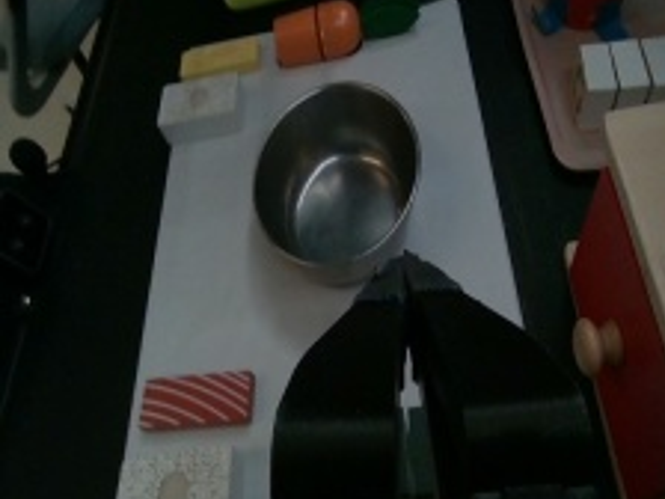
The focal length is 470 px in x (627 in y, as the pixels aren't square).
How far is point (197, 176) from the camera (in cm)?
39.7
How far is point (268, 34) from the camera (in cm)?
46.3
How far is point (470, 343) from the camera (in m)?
0.09
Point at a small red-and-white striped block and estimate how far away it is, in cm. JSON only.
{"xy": [194, 402], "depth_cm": 30.1}
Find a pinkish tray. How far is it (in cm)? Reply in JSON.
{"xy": [657, 1], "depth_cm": 41.9}
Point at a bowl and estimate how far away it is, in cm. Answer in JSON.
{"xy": [336, 176], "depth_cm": 37.3}
